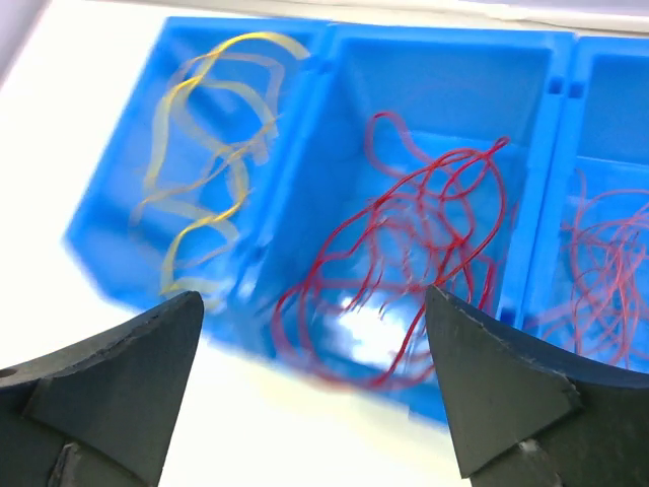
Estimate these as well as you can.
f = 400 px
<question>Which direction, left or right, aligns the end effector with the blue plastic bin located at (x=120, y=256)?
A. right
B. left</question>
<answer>B</answer>
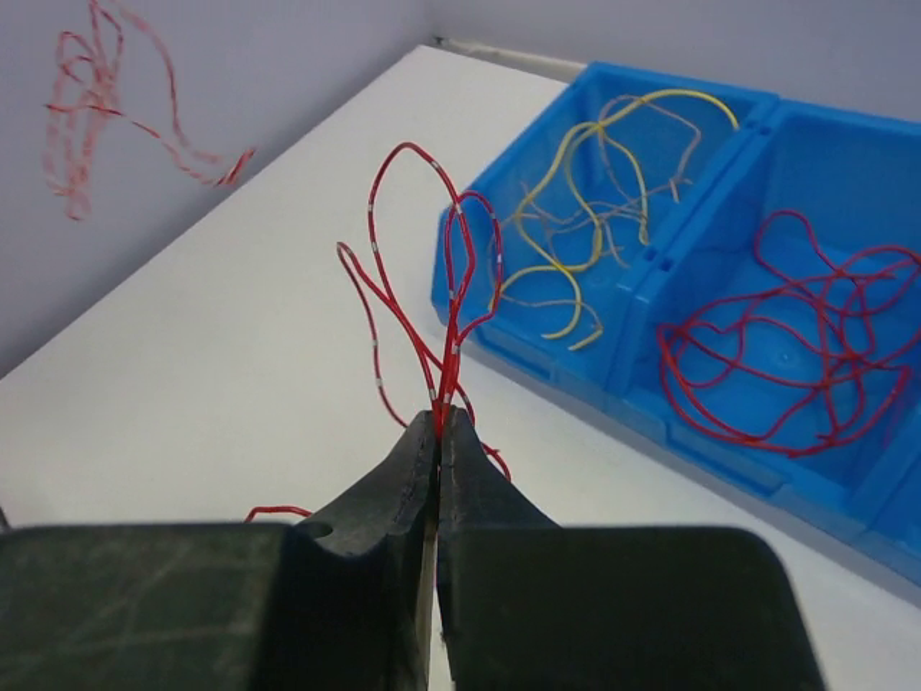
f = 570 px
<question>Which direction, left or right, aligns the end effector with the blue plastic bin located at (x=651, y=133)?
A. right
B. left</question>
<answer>A</answer>
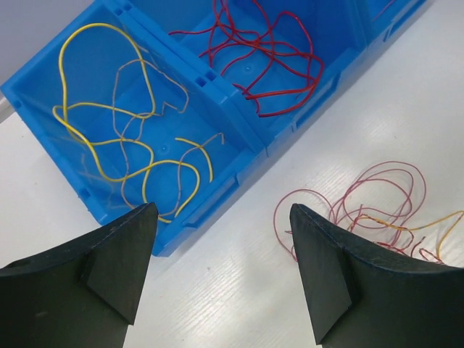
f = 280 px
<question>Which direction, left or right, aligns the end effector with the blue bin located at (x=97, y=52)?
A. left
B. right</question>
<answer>A</answer>
